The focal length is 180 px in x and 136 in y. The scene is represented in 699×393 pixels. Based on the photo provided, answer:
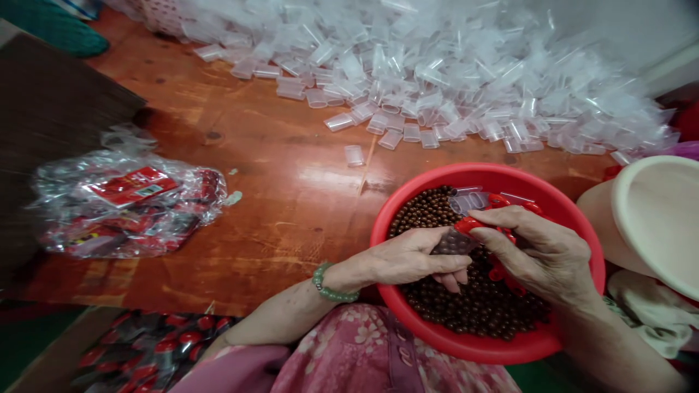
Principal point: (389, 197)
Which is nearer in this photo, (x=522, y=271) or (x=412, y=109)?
(x=522, y=271)

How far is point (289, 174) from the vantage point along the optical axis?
0.343 meters

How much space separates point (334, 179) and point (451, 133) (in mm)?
291

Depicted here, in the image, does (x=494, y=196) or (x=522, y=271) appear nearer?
(x=522, y=271)

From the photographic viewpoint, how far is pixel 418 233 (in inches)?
6.81

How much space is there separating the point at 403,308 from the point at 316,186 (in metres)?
0.288

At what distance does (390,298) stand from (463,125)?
451 mm

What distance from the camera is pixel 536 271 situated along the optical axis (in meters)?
0.137

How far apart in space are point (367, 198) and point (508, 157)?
36.2 cm

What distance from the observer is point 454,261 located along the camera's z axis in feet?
0.554

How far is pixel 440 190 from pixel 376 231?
160mm

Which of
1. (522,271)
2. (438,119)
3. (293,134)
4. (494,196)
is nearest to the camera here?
(522,271)

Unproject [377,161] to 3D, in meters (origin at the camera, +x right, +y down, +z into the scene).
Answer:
(-0.026, -0.102, 0.373)

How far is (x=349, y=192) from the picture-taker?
0.348m

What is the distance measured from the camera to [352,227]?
332mm

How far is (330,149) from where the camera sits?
0.368 metres

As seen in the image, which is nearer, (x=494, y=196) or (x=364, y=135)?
(x=494, y=196)

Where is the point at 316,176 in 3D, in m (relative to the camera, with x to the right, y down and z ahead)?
(-0.145, -0.056, 0.346)

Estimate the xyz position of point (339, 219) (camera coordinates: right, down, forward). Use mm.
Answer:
(-96, 53, 332)

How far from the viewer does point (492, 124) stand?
15.81 inches

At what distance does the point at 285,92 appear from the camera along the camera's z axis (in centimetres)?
37.5

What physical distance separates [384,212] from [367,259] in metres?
0.086

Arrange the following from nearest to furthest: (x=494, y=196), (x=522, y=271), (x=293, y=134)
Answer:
(x=522, y=271), (x=494, y=196), (x=293, y=134)
